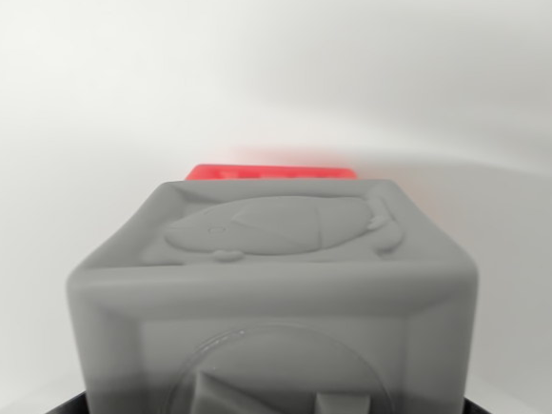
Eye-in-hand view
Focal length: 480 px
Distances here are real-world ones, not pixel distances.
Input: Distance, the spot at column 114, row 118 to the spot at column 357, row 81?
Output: 83 millimetres.
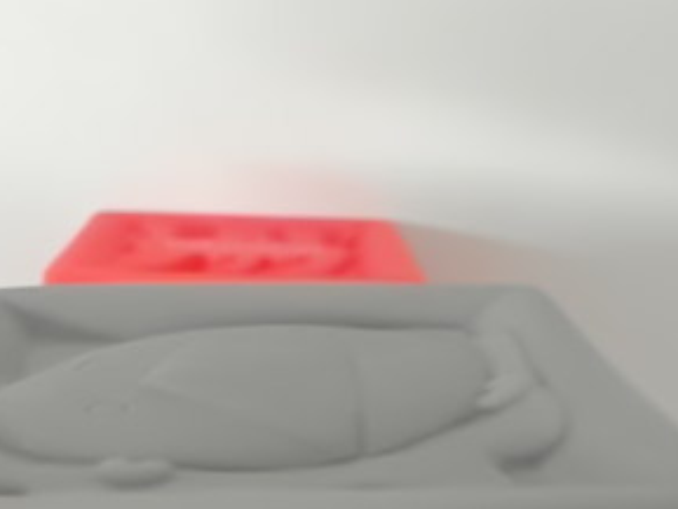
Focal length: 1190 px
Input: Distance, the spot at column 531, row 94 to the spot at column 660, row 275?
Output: 41 millimetres.
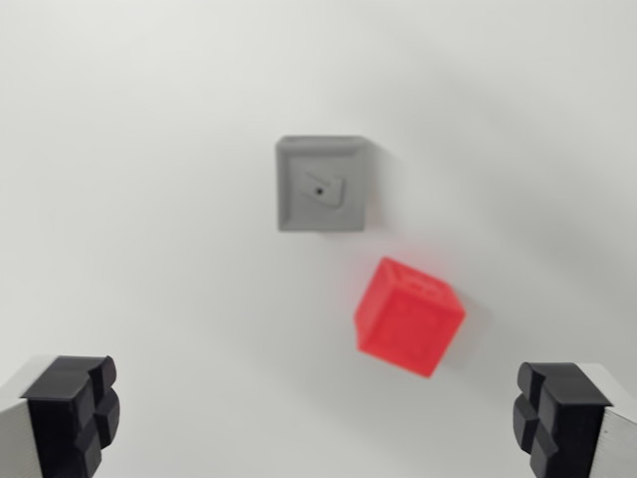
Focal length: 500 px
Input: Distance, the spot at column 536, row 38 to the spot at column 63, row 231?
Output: 354 millimetres.
